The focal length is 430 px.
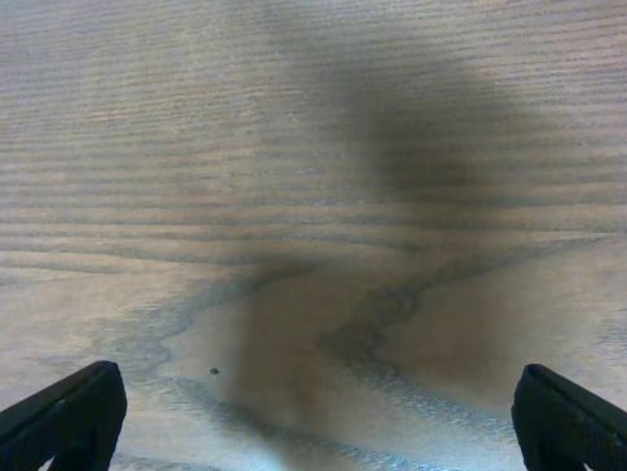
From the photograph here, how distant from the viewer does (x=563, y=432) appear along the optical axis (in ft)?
0.247

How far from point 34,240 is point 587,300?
0.778 feet

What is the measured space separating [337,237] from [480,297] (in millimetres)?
60

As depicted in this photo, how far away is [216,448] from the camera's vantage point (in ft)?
0.536

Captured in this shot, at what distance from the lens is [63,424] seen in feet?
0.248

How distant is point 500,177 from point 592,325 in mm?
64

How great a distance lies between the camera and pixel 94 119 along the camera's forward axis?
0.687ft

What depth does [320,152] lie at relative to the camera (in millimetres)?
186

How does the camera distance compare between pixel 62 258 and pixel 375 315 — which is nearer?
pixel 375 315

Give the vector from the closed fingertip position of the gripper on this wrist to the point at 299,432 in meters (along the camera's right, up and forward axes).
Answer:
(-0.005, -0.041, 0.065)

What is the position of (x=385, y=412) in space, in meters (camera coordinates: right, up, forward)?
(0.027, -0.066, 0.157)

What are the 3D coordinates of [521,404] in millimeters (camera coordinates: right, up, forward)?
(45, -37, 91)

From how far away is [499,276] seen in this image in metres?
0.162

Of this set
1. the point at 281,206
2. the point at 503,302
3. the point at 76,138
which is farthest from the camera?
the point at 76,138

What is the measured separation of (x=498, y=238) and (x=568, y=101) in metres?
0.066

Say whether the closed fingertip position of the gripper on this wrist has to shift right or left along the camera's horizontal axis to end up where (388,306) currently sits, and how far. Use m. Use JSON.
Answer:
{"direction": "right", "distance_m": 0.030}

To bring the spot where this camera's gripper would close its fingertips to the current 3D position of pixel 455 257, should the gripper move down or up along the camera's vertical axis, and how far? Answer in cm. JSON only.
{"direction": "up", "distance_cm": 2.5}

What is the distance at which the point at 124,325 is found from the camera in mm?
181

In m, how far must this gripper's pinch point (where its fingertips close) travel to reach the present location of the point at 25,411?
0.054

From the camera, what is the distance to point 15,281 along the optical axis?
0.195 m

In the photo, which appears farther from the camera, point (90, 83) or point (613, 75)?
point (90, 83)

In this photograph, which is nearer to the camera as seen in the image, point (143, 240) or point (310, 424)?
point (310, 424)

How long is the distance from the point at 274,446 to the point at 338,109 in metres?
0.142

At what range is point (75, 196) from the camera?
0.201 metres

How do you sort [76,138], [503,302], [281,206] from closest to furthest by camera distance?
1. [503,302]
2. [281,206]
3. [76,138]

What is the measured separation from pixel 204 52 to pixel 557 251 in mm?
182

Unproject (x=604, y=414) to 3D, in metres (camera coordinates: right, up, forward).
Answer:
(0.047, -0.029, 0.068)
